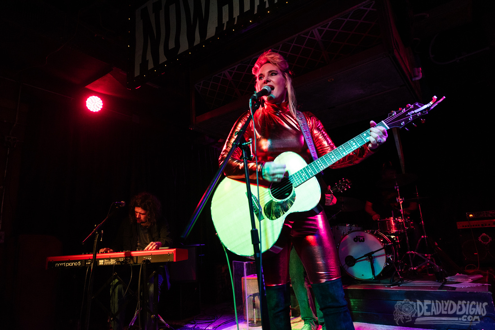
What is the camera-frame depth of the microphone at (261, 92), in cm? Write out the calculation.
Opposite edges: (252, 99), (270, 86)
True span parallel to the image plane: about 15.2 cm
Apparent span = sqrt((270 - 252)^2 + (99 - 86)^2) = 22 px
Focal length: about 290 px
Distance = focal length * true span / apparent span = 290 * 15.2 / 22 = 200.4 cm
